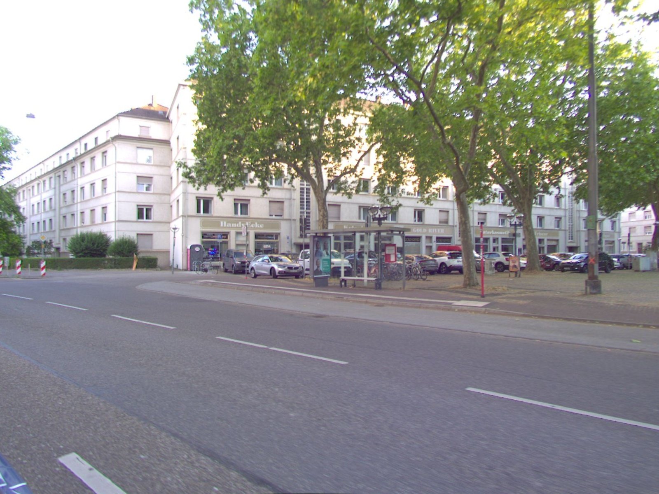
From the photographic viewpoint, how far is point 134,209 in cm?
4254

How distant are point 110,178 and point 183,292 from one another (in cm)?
3226

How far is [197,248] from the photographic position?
117ft

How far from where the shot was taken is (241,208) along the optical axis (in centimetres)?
3950

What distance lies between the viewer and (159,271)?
3529 cm

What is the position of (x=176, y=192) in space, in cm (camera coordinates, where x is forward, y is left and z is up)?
(3968, 1511, 518)

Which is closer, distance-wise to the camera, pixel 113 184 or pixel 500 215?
pixel 113 184

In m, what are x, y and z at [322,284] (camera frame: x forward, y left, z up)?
(18.49, 0.35, -1.64)

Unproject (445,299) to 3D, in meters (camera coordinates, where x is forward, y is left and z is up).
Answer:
(13.82, -3.82, -1.69)

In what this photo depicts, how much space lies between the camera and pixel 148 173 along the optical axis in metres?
43.3

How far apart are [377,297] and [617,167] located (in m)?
17.0

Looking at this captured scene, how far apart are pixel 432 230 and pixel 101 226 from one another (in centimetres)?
3806

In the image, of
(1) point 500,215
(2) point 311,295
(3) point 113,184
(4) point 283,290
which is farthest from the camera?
(1) point 500,215

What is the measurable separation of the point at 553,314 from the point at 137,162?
4287 centimetres

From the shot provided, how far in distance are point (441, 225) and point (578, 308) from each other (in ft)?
131

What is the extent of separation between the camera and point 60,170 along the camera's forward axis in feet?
181

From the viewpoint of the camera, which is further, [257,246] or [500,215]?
[500,215]

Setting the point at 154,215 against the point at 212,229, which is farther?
the point at 154,215

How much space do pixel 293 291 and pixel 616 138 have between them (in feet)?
62.9

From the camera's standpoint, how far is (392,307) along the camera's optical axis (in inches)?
527

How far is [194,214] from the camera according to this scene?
3678 cm

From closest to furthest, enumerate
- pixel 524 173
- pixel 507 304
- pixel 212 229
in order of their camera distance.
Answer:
pixel 507 304, pixel 524 173, pixel 212 229

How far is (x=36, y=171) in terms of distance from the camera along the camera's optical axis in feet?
216
